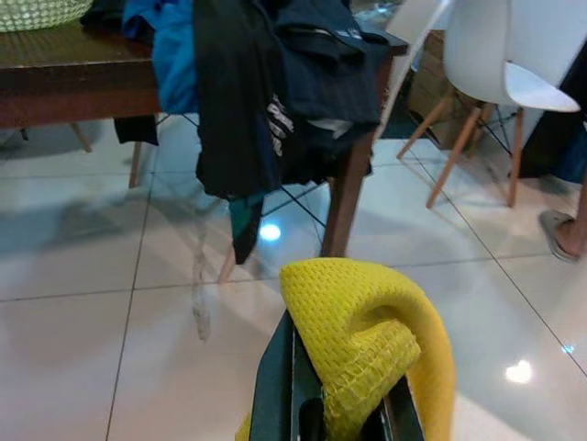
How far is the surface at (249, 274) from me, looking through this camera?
The camera is 1.075m from the surface at (249, 274).
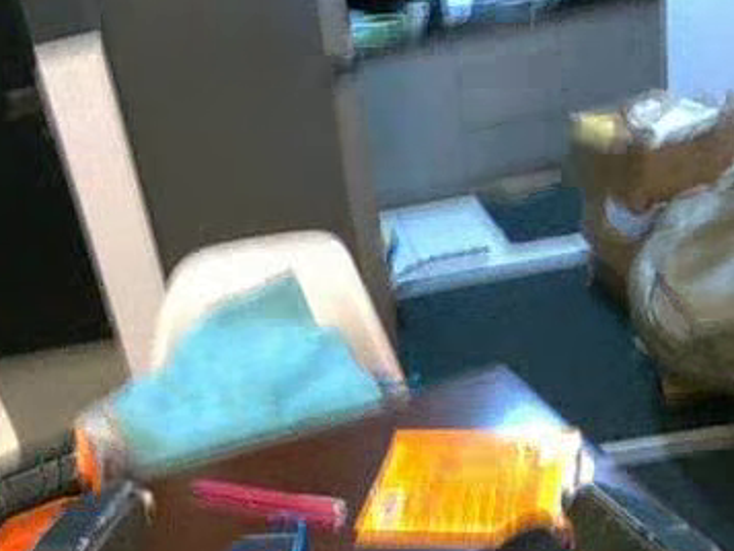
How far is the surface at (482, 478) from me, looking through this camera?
The camera is 0.563m from the surface at (482, 478).
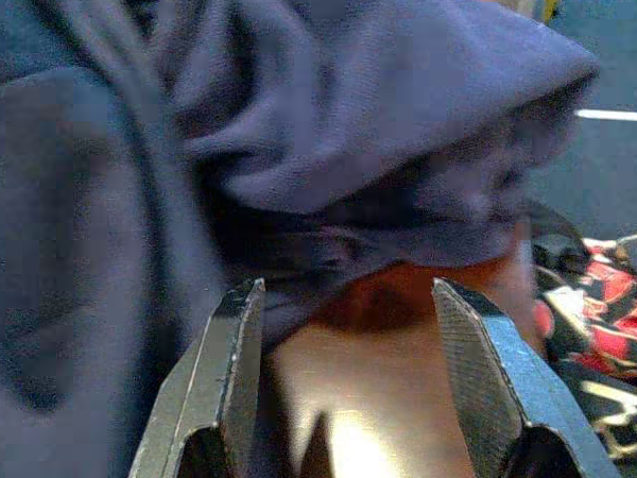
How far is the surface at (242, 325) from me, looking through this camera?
The camera is 0.084m from the surface at (242, 325).
